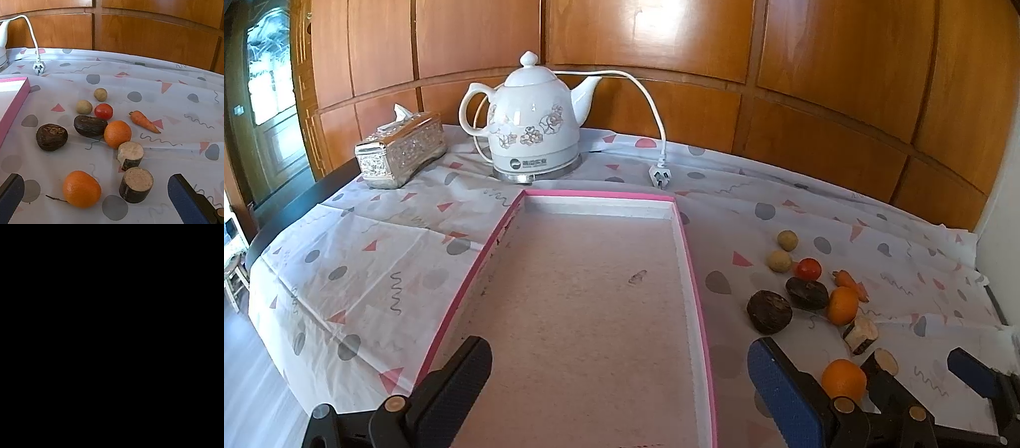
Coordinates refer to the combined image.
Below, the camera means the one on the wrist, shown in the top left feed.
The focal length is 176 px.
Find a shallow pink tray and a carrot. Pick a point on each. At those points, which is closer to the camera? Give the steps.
Shallow pink tray: pixel (5, 123), depth ≈ 24.6 cm
Carrot: pixel (143, 121), depth ≈ 28.2 cm
Comparison: 24.6 < 28.2
Closer: shallow pink tray
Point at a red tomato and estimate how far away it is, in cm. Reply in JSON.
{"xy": [103, 111], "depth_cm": 28.5}
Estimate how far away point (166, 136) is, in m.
0.270
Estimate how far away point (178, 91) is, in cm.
35.7
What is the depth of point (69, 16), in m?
0.456
